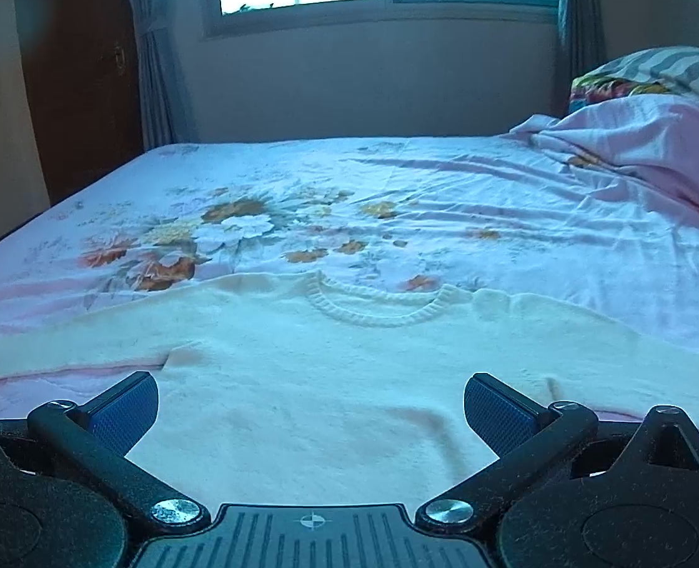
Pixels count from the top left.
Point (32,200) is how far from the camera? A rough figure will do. 235 centimeters
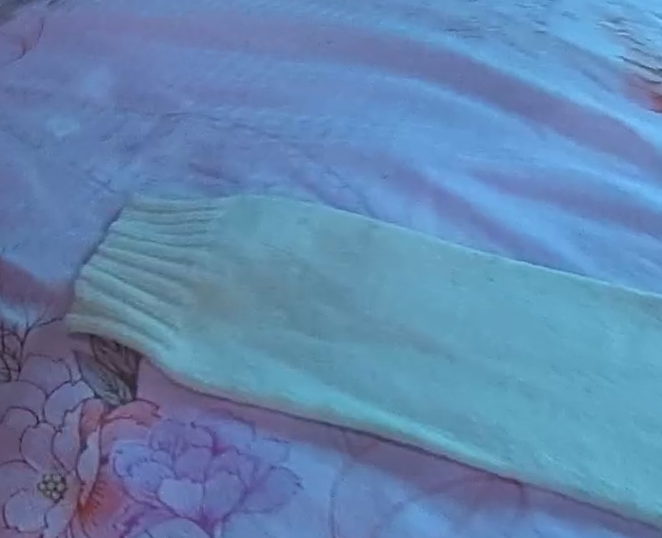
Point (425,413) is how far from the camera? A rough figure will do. 22 centimeters
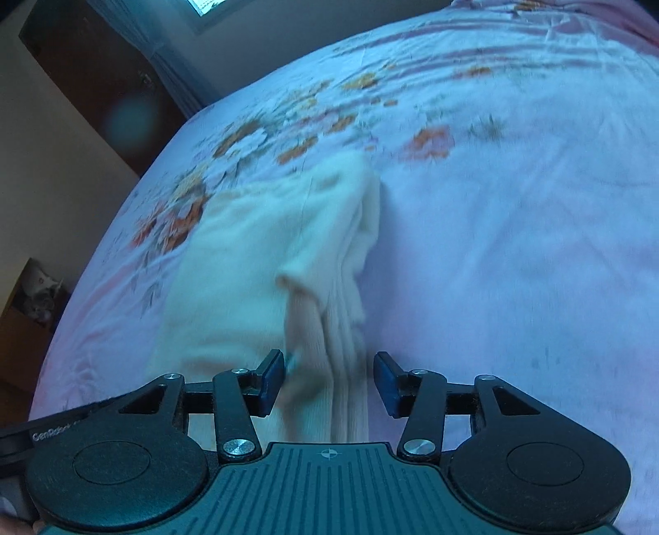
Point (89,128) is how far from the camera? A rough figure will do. 174 centimeters
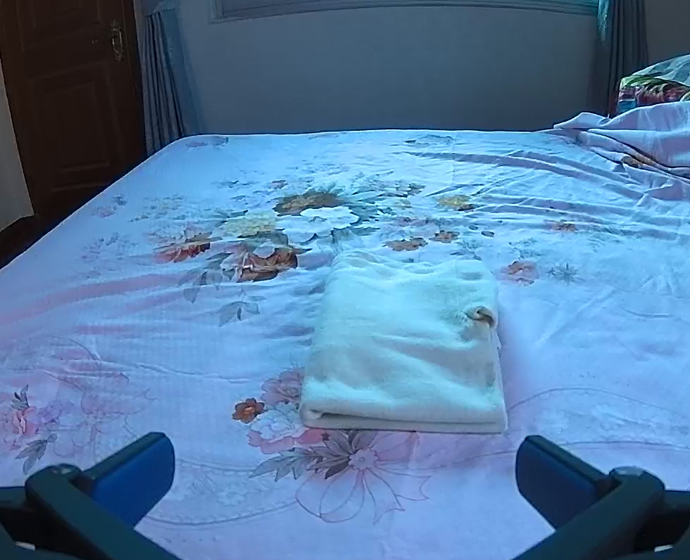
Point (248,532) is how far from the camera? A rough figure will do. 35 centimeters
